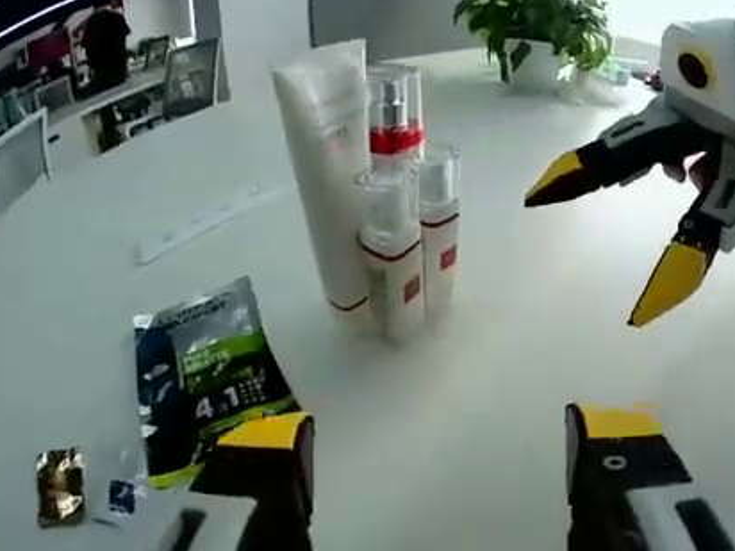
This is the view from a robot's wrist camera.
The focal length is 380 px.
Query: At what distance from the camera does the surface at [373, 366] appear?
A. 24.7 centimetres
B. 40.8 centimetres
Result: A
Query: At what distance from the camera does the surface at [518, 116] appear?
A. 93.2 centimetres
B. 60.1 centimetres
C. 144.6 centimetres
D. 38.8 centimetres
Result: B
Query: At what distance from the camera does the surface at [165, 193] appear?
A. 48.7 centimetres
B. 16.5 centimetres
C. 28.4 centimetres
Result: A
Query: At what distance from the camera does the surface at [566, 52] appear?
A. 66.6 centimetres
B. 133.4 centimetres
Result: A
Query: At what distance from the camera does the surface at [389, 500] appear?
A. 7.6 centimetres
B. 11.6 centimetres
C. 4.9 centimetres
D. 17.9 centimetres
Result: D
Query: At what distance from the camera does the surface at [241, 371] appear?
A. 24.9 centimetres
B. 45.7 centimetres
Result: A
